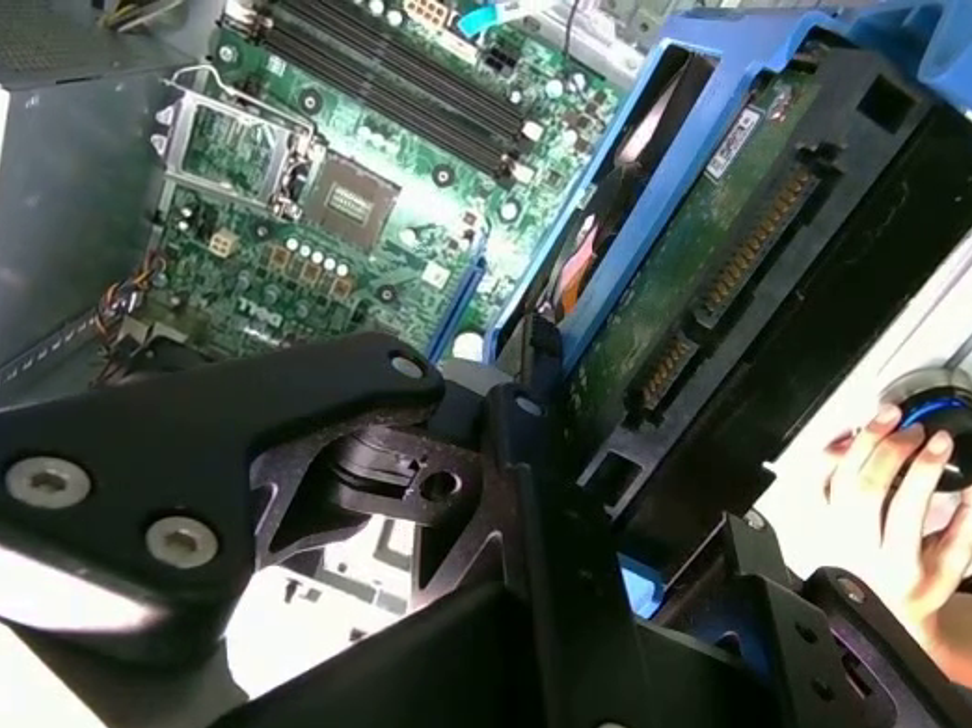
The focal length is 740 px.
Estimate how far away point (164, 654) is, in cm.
6.6
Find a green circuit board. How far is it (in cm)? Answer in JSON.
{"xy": [280, 283], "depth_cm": 42.1}
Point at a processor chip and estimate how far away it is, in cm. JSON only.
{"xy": [351, 200], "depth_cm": 39.6}
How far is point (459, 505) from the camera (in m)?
0.12
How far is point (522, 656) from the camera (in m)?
0.08
